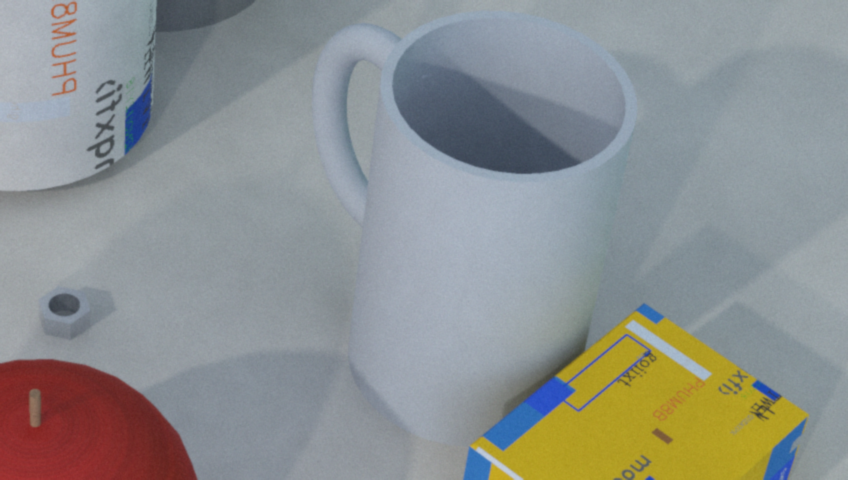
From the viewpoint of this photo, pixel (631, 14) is 79.7 cm away.
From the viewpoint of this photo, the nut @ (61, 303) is 67.4 cm away.
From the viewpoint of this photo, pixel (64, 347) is 66.7 cm away.
